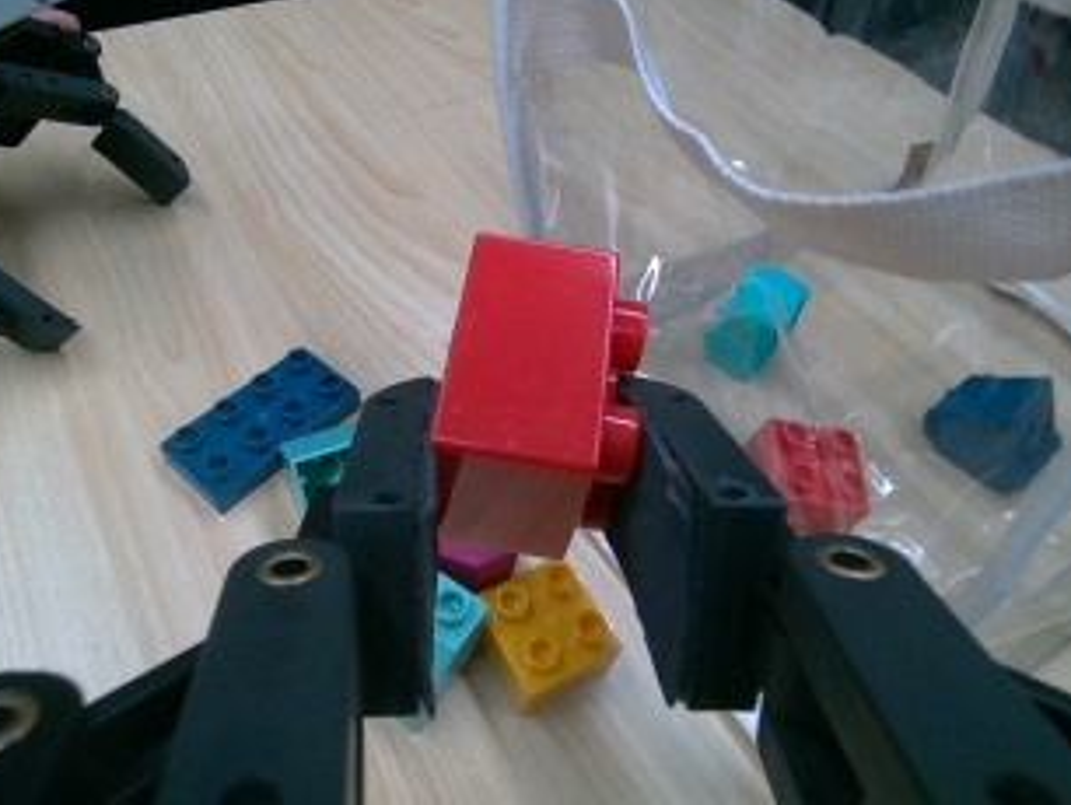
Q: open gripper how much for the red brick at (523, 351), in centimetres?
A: 2.4 cm
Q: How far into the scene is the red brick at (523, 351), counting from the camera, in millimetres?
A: 96 mm
